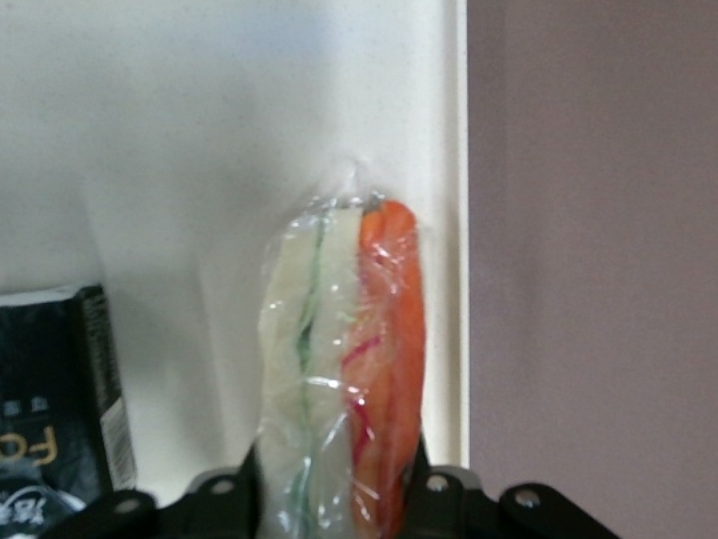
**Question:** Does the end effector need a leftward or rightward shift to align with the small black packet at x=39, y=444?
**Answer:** left

